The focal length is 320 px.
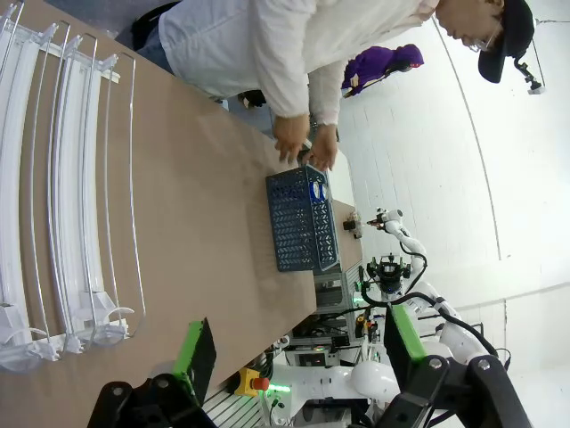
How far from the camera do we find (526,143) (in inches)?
144.94

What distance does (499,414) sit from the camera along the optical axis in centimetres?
6.8

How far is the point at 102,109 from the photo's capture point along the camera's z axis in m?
0.382

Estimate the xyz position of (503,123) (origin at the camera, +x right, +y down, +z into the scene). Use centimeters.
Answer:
(312.4, -157.9, 384.4)

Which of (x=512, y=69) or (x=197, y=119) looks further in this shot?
(x=512, y=69)

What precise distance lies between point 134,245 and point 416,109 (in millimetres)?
4908

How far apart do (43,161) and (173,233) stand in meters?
0.254

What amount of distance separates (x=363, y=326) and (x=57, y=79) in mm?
3134

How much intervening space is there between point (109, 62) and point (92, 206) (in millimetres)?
212

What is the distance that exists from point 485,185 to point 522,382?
9.581 feet

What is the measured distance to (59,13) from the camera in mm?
285

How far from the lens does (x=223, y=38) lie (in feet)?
1.854

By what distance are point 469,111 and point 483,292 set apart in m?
2.652

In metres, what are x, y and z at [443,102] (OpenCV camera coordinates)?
(2.307, -1.946, 4.233)

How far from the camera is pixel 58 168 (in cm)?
30.7

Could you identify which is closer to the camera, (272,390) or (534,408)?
(272,390)

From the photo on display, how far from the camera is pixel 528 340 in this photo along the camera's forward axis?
11.683 feet

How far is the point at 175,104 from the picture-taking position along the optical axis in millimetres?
550

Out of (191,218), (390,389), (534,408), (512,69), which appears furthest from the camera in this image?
(512,69)

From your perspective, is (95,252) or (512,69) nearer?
(95,252)

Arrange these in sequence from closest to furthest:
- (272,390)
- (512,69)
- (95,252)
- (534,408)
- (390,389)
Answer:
(95,252) < (390,389) < (272,390) < (534,408) < (512,69)

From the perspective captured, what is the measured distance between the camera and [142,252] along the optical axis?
1.434ft

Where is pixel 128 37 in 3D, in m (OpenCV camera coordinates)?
(-0.955, -1.133, 1.486)
